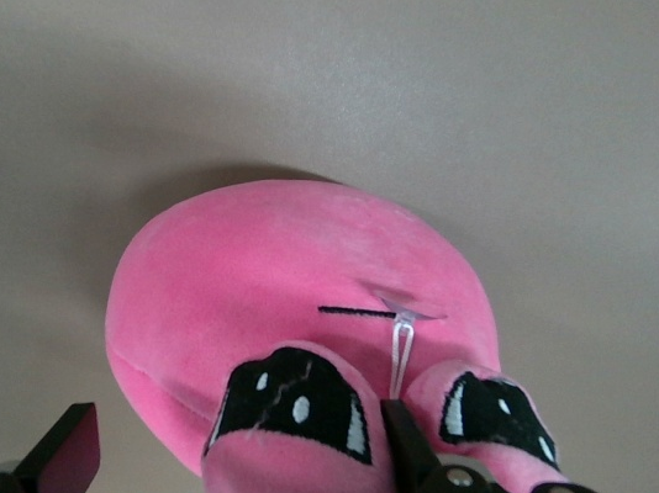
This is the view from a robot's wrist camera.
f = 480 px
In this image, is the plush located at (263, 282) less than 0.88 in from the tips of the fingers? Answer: No
